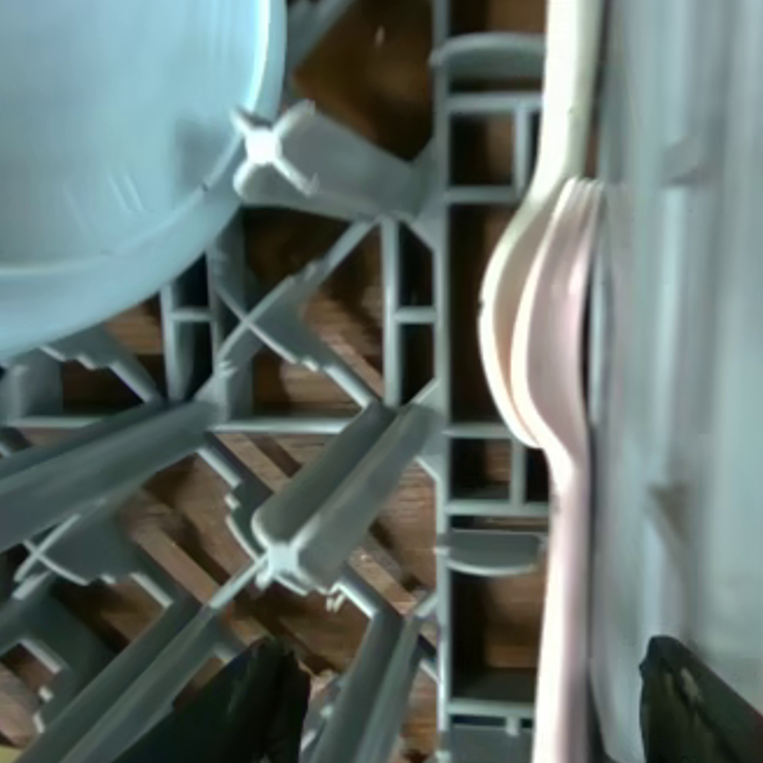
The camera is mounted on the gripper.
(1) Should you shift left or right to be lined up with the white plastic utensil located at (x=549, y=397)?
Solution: right
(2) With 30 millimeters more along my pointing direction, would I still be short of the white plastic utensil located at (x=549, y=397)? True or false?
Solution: true
